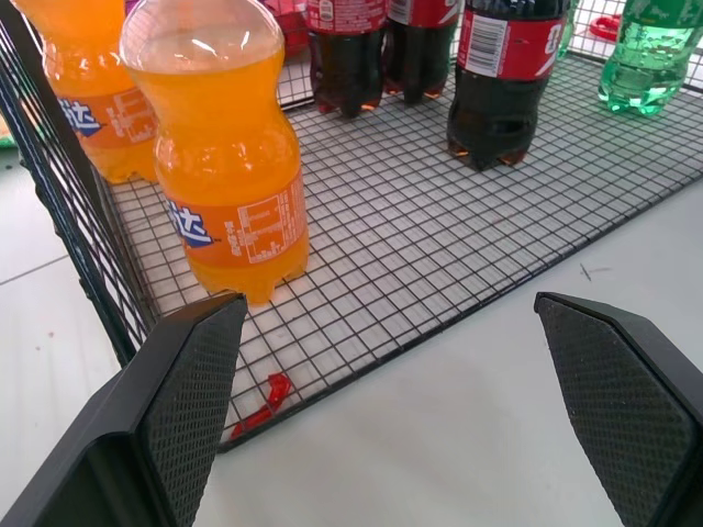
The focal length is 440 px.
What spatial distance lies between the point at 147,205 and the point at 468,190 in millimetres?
209

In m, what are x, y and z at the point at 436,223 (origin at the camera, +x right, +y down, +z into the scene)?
(0.053, -0.026, 0.263)

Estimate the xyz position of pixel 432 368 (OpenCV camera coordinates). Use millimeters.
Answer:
(37, 46, 193)

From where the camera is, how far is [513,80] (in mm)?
255

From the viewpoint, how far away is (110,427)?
0.058m

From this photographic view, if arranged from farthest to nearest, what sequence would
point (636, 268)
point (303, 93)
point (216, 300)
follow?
point (303, 93) → point (636, 268) → point (216, 300)

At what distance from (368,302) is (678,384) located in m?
0.164

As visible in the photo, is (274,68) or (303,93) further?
(303,93)

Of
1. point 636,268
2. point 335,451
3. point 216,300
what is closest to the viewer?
point 216,300

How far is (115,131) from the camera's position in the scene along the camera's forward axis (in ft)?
0.880

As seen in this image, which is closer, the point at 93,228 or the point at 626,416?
the point at 626,416

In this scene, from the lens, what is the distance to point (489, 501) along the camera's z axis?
0.152m

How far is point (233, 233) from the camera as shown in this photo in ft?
0.606

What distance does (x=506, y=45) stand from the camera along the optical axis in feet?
0.804

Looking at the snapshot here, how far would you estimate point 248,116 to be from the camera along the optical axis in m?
0.164

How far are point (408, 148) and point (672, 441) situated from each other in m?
0.290

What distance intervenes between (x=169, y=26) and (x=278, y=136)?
0.177ft

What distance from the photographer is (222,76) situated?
0.149 metres

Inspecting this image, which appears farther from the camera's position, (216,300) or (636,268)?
(636,268)

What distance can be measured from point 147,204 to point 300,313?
13.8cm

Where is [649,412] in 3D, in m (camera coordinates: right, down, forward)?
(0.046, 0.022, 0.065)

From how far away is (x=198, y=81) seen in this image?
14.7cm
